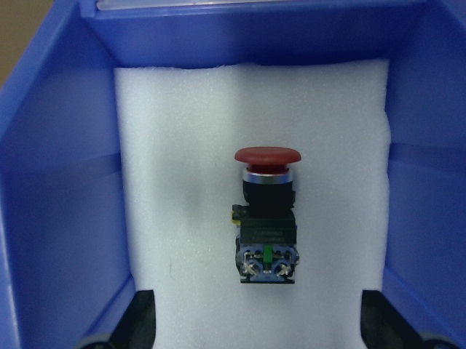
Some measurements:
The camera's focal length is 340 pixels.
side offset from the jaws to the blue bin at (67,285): Left 9 cm
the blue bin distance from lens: 15 cm
